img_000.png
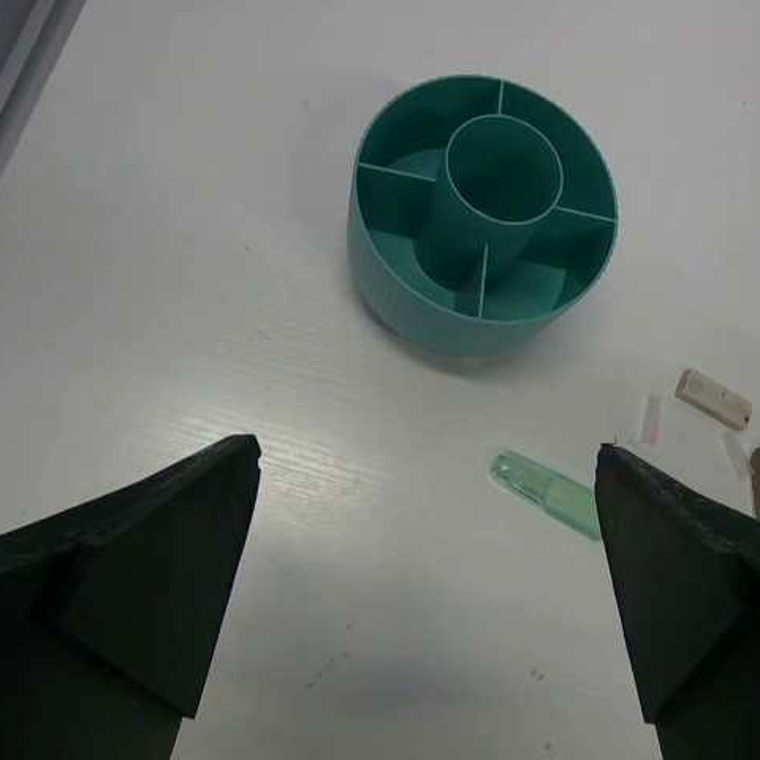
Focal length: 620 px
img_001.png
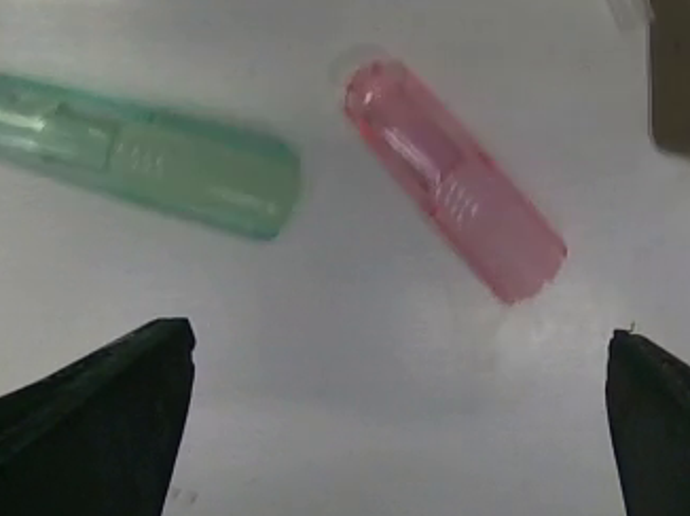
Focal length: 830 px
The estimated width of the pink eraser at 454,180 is 1.0 inches.
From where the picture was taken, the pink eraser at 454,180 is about 9.4 inches away.
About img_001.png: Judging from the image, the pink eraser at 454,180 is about 3.4 inches long.
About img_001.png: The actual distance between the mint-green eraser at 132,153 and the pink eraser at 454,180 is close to 3.4 inches.
